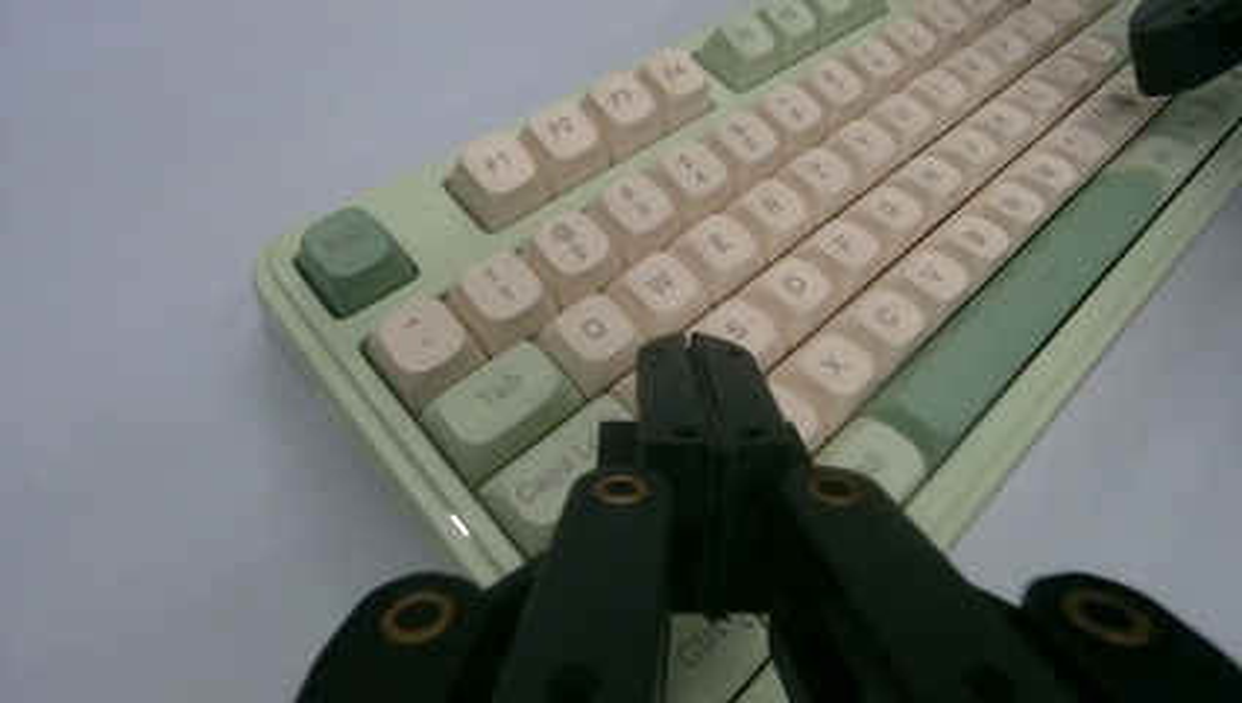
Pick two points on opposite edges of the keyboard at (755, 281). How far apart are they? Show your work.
Actual size: about 23.0 cm
Endpoints: (267, 319), (1184, 248)
Size in the image = sqrt((1184 - 267)^2 + (319 - 248)^2) = 920 px
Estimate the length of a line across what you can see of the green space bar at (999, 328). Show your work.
Actual size: about 1.7 cm
Endpoints: (973, 302), (1029, 358)
Size in the image = sqrt((1029 - 973)^2 + (358 - 302)^2) = 79 px
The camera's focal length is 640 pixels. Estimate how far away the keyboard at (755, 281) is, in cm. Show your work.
Depth = focal length * actual size / size in the image = 640 * 23.0 / 920 = 16.0 cm
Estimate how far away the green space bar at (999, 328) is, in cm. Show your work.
Depth = focal length * actual size / size in the image = 640 * 1.7 / 79 = 13.8 cm
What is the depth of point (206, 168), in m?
0.19
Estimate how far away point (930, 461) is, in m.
0.13
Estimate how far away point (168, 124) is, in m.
0.20
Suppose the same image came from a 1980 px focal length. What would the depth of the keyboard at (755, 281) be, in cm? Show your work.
Depth = focal length * actual size / size in the image = 1980 * 23.0 / 920 = 49.5 cm
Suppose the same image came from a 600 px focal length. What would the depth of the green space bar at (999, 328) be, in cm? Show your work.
Depth = focal length * actual size / size in the image = 600 * 1.7 / 79 = 12.9 cm
